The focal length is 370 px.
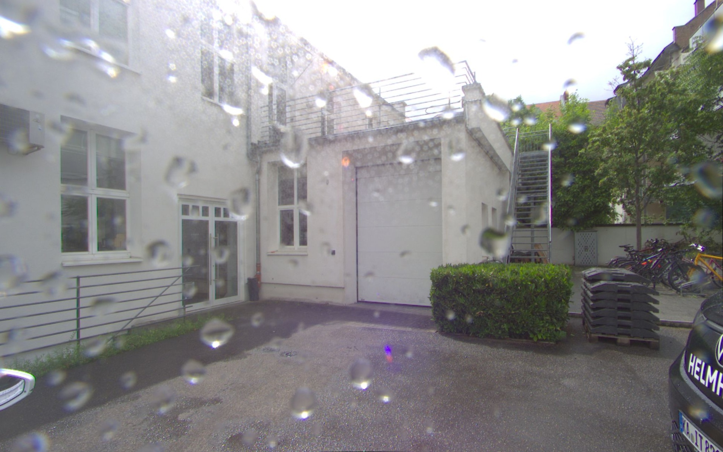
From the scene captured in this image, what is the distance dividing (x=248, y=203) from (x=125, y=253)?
331 centimetres

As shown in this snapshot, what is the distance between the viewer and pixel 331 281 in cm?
915

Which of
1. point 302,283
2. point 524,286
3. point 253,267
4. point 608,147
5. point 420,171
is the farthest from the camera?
point 608,147

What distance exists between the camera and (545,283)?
207 inches

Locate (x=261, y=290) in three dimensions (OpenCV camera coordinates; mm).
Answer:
(-2788, 1518, 10215)

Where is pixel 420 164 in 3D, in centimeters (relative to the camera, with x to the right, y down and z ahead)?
(139, -159, 885)

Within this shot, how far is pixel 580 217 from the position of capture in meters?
15.7

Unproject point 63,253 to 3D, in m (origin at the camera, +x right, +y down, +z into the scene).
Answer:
(-5.18, 0.35, 6.42)

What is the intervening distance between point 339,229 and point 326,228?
383mm

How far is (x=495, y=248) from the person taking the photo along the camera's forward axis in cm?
1175

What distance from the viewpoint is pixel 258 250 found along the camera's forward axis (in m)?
10.1

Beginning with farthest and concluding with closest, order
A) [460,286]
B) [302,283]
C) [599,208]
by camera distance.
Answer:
[599,208], [302,283], [460,286]

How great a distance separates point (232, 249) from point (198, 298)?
1639 mm

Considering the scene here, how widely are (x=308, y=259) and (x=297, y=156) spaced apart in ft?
8.56

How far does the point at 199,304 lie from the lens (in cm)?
875

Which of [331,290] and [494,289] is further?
[331,290]

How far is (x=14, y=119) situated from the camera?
538 centimetres

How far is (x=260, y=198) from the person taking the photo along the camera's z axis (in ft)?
33.5

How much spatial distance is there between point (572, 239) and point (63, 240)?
1786 centimetres

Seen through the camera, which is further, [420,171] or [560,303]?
[420,171]

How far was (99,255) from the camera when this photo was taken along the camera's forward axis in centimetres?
705

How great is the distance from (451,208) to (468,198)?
43cm

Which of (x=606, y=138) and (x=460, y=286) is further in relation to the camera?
(x=606, y=138)
